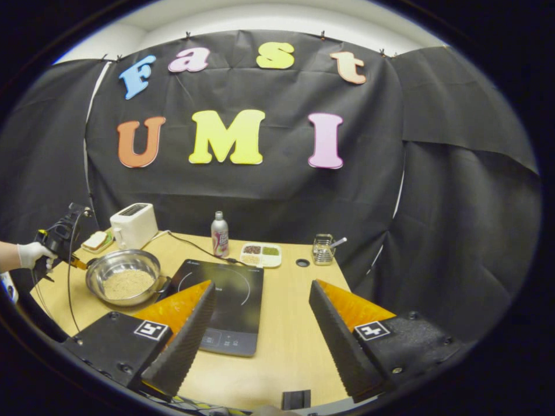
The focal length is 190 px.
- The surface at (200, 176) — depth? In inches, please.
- 32.3 in
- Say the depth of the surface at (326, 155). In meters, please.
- 0.798 m
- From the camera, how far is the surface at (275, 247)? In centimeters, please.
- 74.6 cm
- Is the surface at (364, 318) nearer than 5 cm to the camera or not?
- no
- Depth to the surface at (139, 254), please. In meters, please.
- 0.465 m
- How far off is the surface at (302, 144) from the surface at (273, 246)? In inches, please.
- 20.6 in
